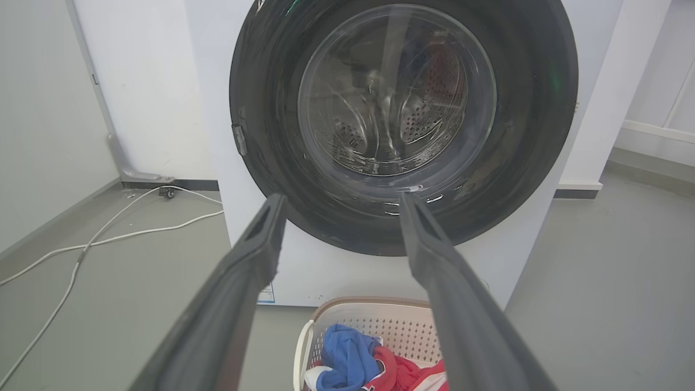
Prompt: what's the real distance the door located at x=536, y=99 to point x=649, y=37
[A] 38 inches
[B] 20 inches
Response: A

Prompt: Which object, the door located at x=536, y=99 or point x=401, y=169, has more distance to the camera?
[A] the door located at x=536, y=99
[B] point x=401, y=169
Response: B

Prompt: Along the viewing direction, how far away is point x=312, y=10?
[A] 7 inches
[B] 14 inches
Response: B

